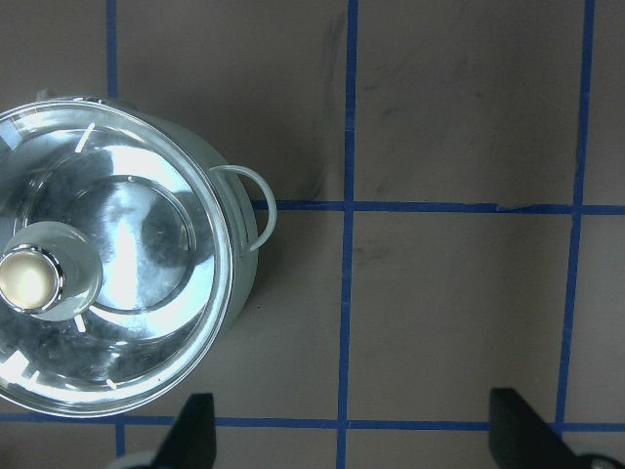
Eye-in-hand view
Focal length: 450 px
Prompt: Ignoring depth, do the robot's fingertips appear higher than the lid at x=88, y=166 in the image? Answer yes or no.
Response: No.

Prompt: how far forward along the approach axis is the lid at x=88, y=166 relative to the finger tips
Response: 9.8 in or so.

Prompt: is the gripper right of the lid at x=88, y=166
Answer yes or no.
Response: yes

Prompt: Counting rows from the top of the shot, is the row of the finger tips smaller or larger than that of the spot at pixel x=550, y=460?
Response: The row number is smaller for the finger tips.

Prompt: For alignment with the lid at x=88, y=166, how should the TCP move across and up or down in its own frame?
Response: Move 8.4 in left and 3.8 in up.

